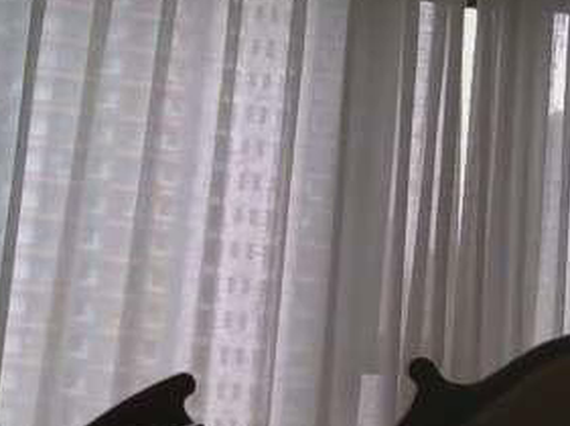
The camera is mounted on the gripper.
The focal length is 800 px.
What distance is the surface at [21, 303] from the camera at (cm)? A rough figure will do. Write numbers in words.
two hundred thirty-five centimetres

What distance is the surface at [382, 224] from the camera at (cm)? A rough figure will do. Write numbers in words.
two hundred fifty-one centimetres

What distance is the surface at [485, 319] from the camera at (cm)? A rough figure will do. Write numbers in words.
two hundred fifty-one centimetres

